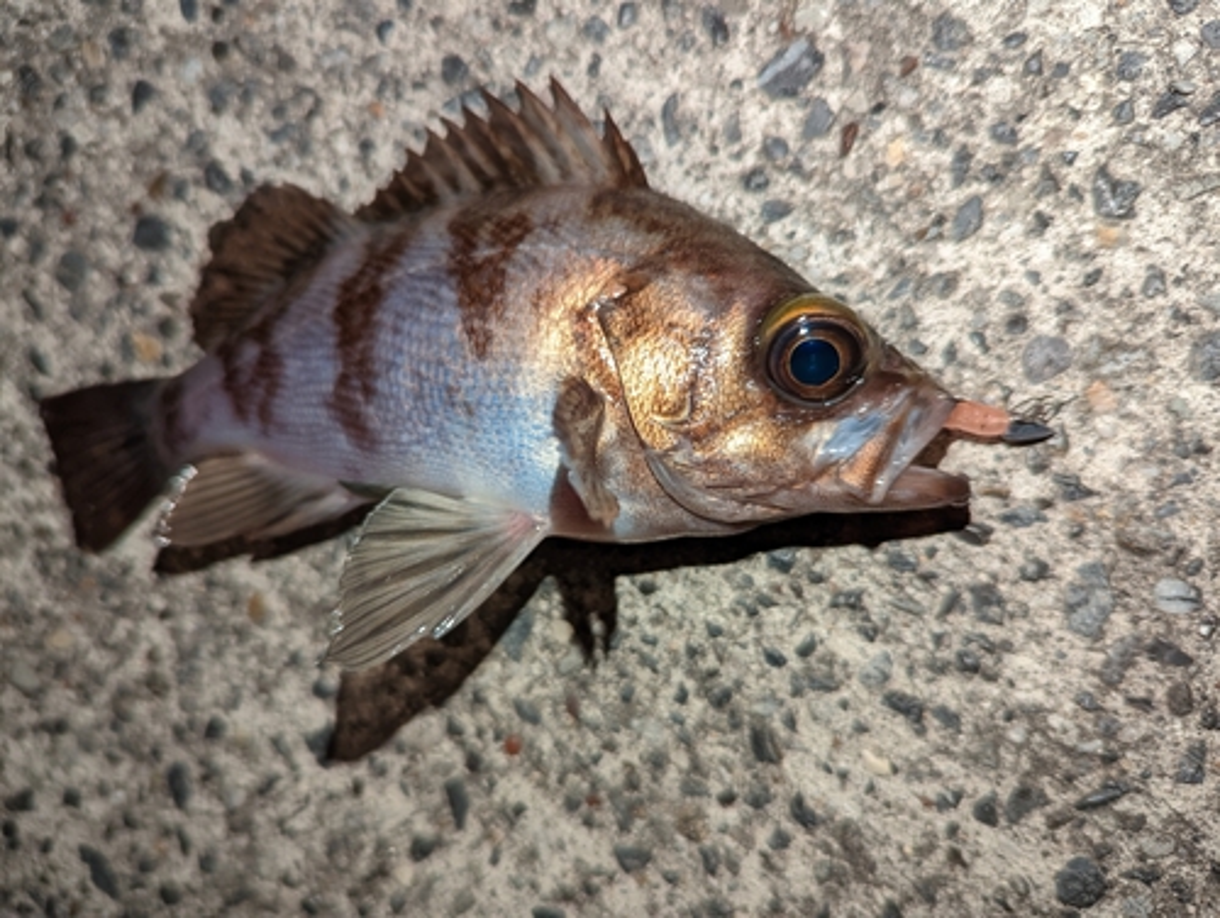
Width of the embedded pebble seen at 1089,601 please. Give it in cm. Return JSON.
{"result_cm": 0.8}
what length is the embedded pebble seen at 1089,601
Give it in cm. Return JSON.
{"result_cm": 1.2}
